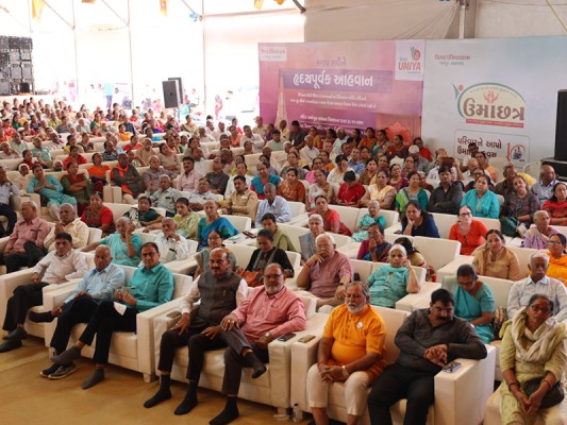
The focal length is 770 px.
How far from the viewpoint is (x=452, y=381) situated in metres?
4.30

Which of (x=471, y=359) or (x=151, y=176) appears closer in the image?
(x=471, y=359)

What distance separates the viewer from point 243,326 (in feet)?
17.8

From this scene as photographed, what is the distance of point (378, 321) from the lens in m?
4.81

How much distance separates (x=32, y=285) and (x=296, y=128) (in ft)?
27.9

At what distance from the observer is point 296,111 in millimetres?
14678

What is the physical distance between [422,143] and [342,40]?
290 centimetres

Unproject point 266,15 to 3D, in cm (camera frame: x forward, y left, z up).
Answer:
(1647, 36, 422)

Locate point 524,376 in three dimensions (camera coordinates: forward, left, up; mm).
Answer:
(4256, -1339, -911)

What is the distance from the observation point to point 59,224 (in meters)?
7.66

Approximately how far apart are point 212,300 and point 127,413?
38.4 inches

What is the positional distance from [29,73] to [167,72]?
7385mm

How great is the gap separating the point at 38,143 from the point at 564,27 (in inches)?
339

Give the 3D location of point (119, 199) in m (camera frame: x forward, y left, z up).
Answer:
(10.71, 2.27, 0.18)

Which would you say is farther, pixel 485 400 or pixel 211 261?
pixel 211 261

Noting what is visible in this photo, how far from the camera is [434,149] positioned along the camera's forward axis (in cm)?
1222

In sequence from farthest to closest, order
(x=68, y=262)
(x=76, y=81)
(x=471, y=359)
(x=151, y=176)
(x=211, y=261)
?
(x=76, y=81), (x=151, y=176), (x=68, y=262), (x=211, y=261), (x=471, y=359)

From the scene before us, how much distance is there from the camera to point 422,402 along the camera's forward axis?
171 inches

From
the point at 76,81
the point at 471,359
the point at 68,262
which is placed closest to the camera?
the point at 471,359

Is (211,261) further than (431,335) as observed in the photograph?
Yes

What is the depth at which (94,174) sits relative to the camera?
11240 millimetres

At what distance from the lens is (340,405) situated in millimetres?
4734

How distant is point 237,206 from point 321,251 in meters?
3.10
